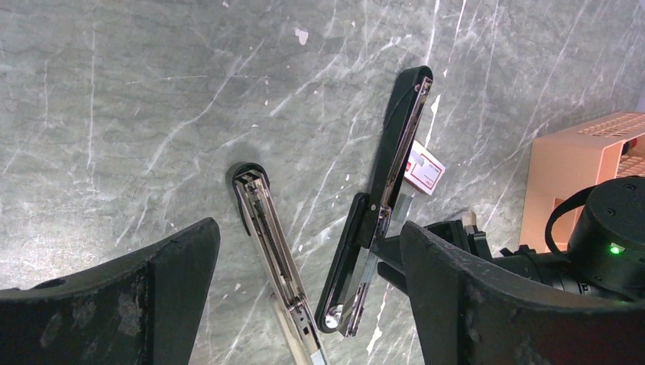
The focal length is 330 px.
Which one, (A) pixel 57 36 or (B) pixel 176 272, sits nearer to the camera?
(B) pixel 176 272

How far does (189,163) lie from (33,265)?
11.7cm

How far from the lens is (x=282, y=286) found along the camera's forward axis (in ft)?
0.947

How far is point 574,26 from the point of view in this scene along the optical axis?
48.2 centimetres

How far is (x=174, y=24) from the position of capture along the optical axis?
0.220 m

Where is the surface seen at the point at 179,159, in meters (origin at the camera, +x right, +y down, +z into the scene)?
(-0.106, -0.017, 0.242)

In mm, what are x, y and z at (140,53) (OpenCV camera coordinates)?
(-119, -85, 214)

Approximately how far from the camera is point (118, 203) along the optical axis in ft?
0.748

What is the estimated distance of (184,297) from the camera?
0.112 meters

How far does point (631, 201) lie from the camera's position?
0.210 meters

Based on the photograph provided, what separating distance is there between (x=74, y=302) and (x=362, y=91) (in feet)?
0.939

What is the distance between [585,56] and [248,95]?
1.830 feet

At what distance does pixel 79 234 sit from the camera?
0.221 meters

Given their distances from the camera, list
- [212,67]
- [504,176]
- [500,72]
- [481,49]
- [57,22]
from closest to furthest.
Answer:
[57,22] → [212,67] → [481,49] → [500,72] → [504,176]

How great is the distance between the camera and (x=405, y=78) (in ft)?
1.053

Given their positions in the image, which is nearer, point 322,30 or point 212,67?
point 212,67

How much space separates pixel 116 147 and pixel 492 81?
414 millimetres

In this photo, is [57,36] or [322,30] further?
[322,30]

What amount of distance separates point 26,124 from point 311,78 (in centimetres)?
19.6

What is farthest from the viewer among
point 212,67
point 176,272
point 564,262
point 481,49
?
point 481,49

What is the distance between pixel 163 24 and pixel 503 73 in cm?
39.4

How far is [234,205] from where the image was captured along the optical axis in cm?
27.4

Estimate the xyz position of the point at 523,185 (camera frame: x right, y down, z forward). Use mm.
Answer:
(316, 4, 515)
